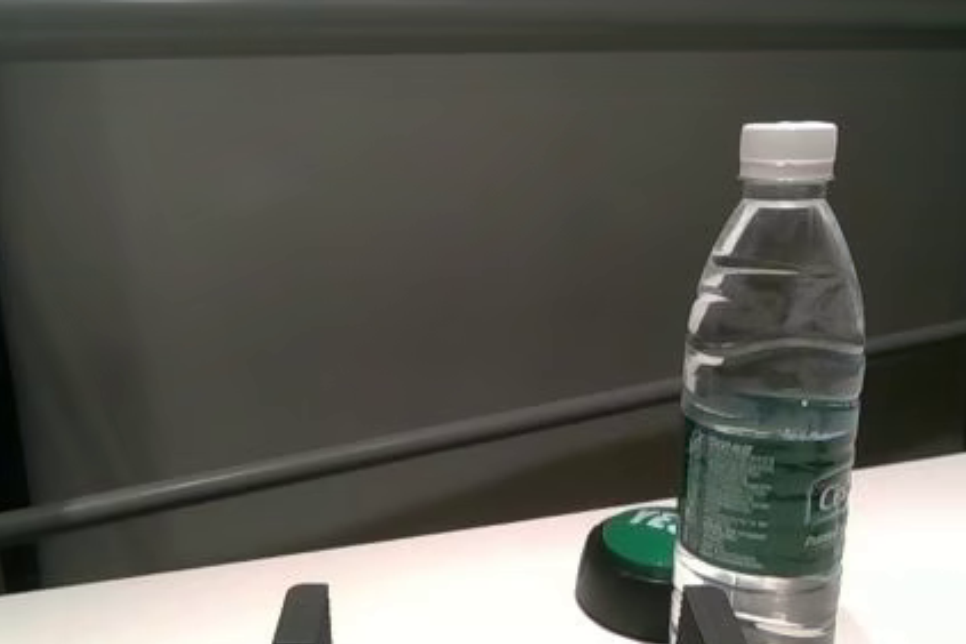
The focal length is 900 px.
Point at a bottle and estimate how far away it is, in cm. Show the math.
Location: (777, 334)
Opposite edges: (683, 387), (857, 406)
Apparent size = √((857 − 683)² + (406 − 387)²) = 175 px
True size ≈ 6.0 cm
Depth = focal length × true size / apparent size = 900 × 6.0 / 175 = 30.9 cm
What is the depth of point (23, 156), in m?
0.773
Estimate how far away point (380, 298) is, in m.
0.934
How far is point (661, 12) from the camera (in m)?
0.747
